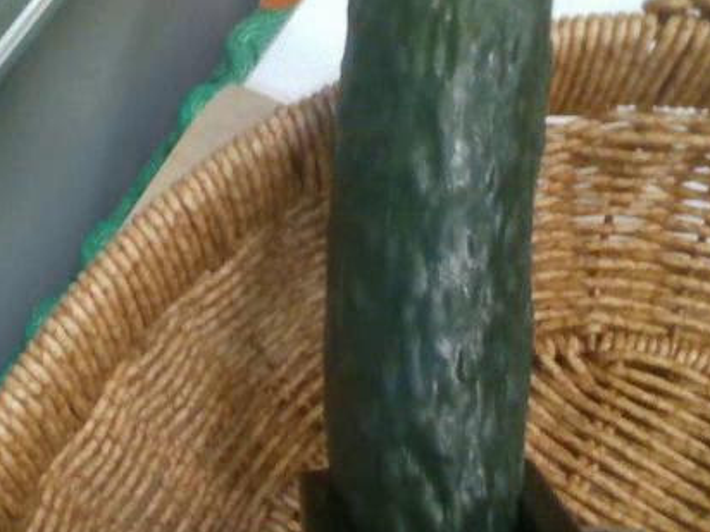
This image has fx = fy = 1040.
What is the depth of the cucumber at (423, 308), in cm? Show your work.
Actual span ≈ 3.1 cm
Edges: (325, 303), (532, 315)
Apparent span = √((532 − 325)² + (315 − 303)²) = 207 px
Depth = focal length × actual span / apparent span = 1040 × 3.1 / 207 = 15.6 cm
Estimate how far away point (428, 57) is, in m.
0.148
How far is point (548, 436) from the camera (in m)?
0.257
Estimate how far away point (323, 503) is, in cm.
16.0
